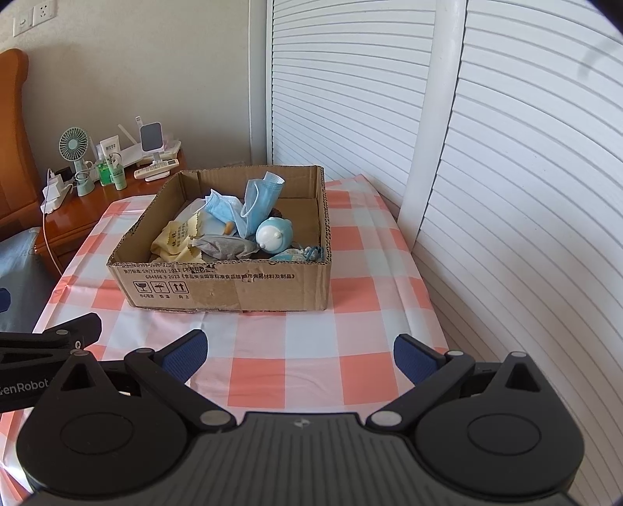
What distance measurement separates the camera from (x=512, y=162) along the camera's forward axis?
259mm

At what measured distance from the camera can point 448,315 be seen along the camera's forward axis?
1.431 feet

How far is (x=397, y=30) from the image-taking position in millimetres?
354

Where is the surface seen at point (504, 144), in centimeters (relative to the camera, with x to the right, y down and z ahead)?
(23.6, -14.4, 26.0)

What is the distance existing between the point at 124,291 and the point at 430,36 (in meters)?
0.560

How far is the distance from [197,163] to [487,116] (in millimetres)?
1011

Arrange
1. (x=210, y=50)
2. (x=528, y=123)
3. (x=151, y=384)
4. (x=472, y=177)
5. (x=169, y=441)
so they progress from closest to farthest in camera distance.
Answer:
(x=169, y=441) < (x=151, y=384) < (x=528, y=123) < (x=472, y=177) < (x=210, y=50)

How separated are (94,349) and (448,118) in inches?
21.48

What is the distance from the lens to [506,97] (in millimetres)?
229

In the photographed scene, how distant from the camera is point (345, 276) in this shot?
376 mm

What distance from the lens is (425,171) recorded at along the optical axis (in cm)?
39.4

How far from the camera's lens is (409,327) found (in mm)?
317

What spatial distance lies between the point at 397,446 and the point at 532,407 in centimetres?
4.1

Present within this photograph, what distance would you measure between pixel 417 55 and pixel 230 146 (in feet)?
2.774

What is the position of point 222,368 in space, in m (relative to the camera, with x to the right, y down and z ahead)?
(-0.084, 0.106, 0.281)

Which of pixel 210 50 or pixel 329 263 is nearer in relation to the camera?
pixel 329 263

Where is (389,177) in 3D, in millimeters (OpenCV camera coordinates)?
(167, -172, 528)

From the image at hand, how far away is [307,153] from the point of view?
0.810 m

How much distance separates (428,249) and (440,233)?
0.041 m

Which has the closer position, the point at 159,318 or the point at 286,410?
the point at 286,410

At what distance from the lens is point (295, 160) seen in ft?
2.936

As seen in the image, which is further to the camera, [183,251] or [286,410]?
[183,251]

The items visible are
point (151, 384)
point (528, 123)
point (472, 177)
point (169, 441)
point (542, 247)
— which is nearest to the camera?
point (169, 441)
